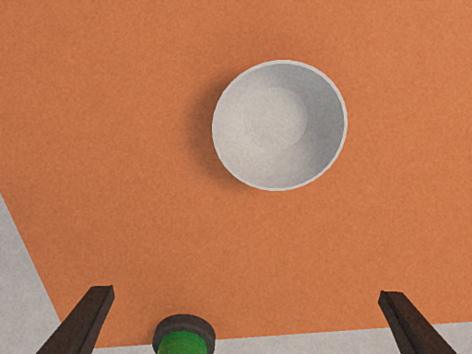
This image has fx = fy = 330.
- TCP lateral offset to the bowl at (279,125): Right 4 cm
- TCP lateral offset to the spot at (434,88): Right 20 cm
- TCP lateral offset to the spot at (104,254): Left 18 cm
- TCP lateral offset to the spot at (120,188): Left 14 cm
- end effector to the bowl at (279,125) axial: 26 cm
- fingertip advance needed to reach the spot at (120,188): 26 cm
